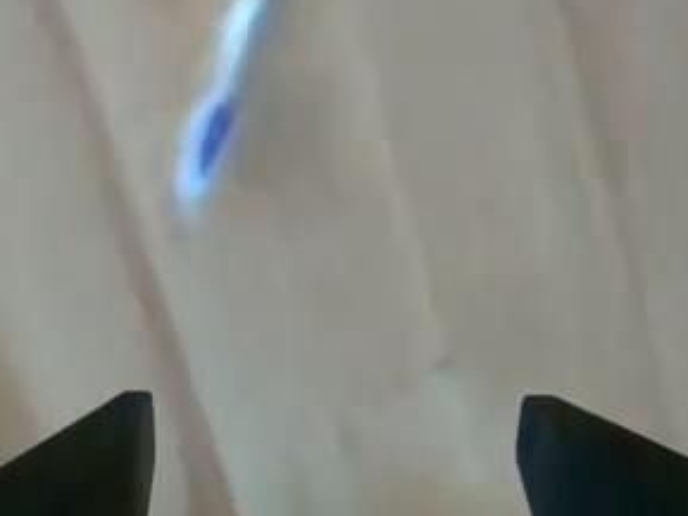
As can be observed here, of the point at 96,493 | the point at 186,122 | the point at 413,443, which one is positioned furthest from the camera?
the point at 413,443

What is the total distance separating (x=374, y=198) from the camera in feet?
0.841

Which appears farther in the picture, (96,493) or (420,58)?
(420,58)

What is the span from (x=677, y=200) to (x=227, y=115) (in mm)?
149

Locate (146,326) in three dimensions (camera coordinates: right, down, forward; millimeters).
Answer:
(-68, 24, 258)

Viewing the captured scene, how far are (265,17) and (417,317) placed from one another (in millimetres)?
109

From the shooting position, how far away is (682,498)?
75 millimetres

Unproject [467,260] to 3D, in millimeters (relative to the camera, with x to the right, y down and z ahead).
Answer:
(41, 1, 262)

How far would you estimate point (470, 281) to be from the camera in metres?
0.264

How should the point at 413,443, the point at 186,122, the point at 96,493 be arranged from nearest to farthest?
the point at 96,493
the point at 186,122
the point at 413,443

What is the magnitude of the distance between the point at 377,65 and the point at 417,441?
0.129 m

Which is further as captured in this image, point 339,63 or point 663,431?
point 663,431

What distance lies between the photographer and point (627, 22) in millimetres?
253

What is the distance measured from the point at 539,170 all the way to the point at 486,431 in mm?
92

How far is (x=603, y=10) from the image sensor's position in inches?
9.90

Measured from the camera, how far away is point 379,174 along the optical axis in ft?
0.837

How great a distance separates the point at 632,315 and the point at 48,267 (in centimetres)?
19.8

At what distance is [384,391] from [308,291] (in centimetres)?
4.5

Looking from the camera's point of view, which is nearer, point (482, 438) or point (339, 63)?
point (339, 63)

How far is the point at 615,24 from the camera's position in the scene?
0.253 m

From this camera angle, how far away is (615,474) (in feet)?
0.274

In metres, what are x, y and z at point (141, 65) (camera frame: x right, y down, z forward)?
(-0.064, -0.061, 0.243)

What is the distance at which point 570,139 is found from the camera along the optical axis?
10.15 inches
